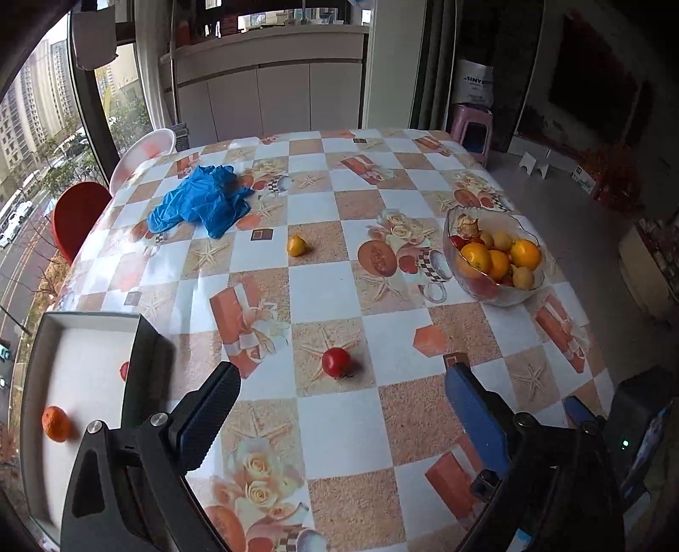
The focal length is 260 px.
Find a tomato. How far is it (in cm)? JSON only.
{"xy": [335, 361], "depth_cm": 18.9}
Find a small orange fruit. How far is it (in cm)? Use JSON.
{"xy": [524, 252], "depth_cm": 22.5}
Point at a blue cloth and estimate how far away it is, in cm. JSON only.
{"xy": [201, 198], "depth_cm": 28.9}
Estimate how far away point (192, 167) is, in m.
0.400
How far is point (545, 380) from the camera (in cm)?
19.4
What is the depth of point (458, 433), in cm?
17.2
